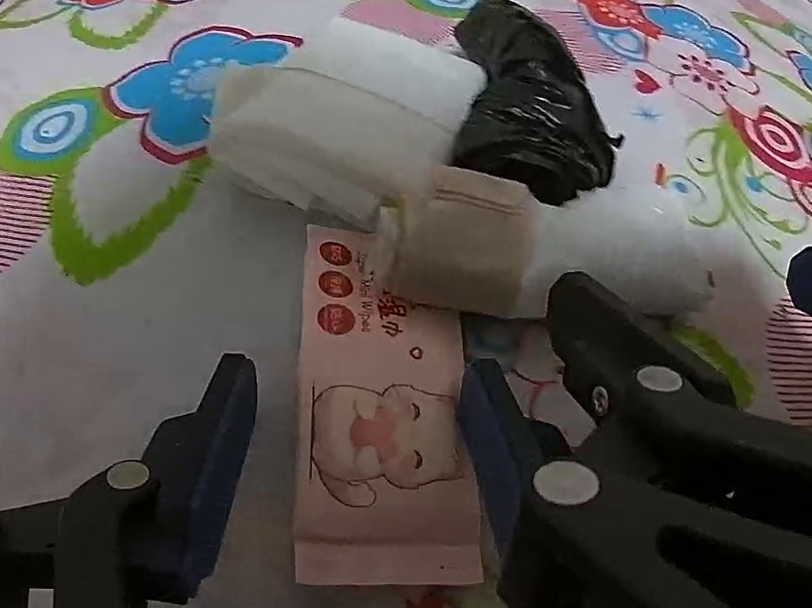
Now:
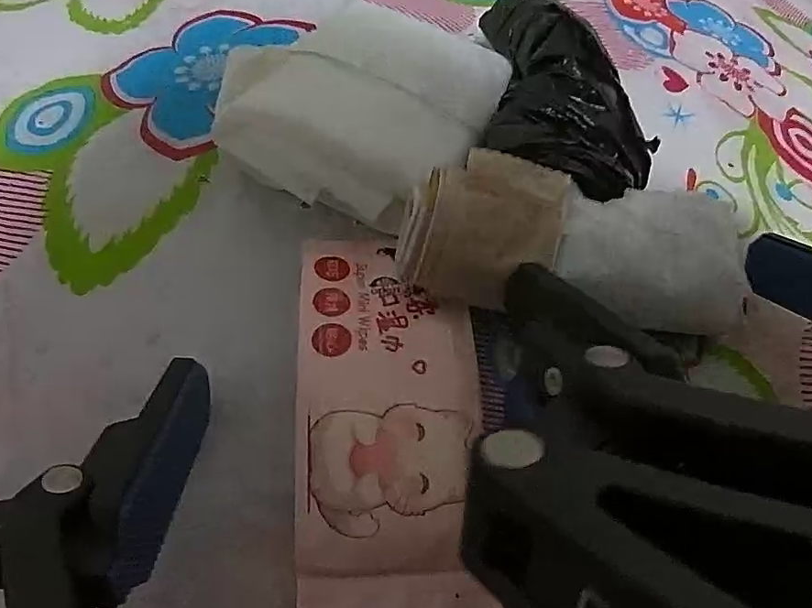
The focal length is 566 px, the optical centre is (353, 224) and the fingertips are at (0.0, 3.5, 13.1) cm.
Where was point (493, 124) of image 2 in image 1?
[466, 125]
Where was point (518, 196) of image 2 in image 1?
[485, 204]
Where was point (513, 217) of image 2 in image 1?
[485, 223]
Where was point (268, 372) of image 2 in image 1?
[267, 352]
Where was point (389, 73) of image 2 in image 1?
[372, 85]
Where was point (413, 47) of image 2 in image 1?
[395, 59]
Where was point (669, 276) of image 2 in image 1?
[636, 263]
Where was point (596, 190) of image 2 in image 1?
[561, 183]
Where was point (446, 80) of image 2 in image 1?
[426, 89]
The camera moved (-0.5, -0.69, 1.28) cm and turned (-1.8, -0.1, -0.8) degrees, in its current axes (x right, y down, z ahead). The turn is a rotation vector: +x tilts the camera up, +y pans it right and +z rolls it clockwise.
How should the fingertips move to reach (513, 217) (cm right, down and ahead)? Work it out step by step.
In image 1: (485, 223)
Lens distortion: too large to triangulate
Depth by eye ≈ 12.3 cm
Right of the camera = (x - centre x) × depth / focal length = (513 - 353) × 12.3 / 566 = 3.5 cm
Down from the camera = (y - centre y) × depth / focal length = (217 - 224) × 12.3 / 566 = -0.2 cm
From the fingertips = (right, down, depth) - fingertips = (3.5, -0.2, 12.3) - (0.0, 3.5, 13.1) = (3.5, -3.7, -0.8) cm
Between the fingers? no
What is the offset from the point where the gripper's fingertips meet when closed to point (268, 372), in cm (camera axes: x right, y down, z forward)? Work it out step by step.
In image 1: (267, 352)
Lens distortion: small
Corrected for the turn = (267, 352) rotated by (1.8, 0.1, 0.8) degrees = (267, 332)
Shift in y = 332 - 372 = -40 px
Pixels from centre = 332 - 224 = 108 px
Depth = (focal length × move down - pixels from centre × move ahead) / shift = (566 × (-0.69) - 108 × 1.28) / (-40) = (-390.54 - 138.24) / (-40) = -528.78 / (-40) = 13.2 cm
Right of the camera = (x - centre x) × depth / focal length = (268 - 353) × 13.2 / 566 = -2.0 cm
Down from the camera = (y - centre y) × depth / focal length = (372 - 224) × 13.2 / 566 = 3.5 cm
From the fingertips = (right, down, depth) - fingertips = (-2.0, 3.5, 13.2) - (0.0, 3.5, 13.1) = (-2.0, 0.0, 0.1) cm
Between the fingers? maybe
